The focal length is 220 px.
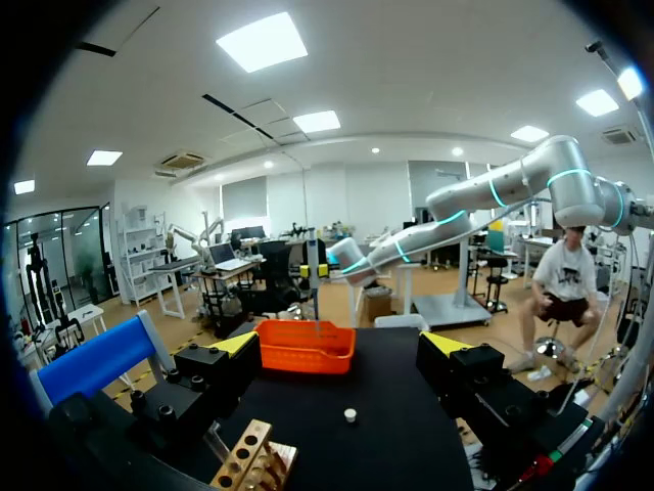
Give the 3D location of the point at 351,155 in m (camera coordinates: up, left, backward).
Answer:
(2.218, -0.297, -4.461)

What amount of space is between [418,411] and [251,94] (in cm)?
275.1

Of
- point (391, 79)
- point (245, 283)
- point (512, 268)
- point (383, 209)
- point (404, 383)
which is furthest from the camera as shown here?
point (383, 209)

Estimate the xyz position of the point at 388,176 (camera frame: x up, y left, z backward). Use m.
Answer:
(1.914, -1.233, -4.892)

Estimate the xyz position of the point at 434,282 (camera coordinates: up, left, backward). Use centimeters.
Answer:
(-46.3, -166.7, -345.1)

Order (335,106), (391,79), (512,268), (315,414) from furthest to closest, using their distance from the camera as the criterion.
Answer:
(512,268), (335,106), (391,79), (315,414)

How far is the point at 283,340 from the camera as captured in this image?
2.125 feet

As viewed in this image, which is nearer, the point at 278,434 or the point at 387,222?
the point at 278,434

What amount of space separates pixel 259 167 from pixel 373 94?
3.24 metres

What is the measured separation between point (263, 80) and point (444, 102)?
2.20m

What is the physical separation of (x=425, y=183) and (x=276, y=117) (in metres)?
3.89

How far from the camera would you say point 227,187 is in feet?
17.11

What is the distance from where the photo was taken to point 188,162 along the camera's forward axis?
3.13 meters

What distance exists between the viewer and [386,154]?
14.445 ft

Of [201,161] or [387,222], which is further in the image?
[387,222]

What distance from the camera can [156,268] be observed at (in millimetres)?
2377

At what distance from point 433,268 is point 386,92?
11.620 feet

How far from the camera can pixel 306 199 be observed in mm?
5090

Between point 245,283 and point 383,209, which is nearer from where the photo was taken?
point 245,283

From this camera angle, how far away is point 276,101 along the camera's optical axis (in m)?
2.02

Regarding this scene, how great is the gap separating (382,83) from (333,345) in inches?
98.55

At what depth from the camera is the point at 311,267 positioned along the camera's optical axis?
1.676 ft

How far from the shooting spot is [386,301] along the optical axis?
2303 mm
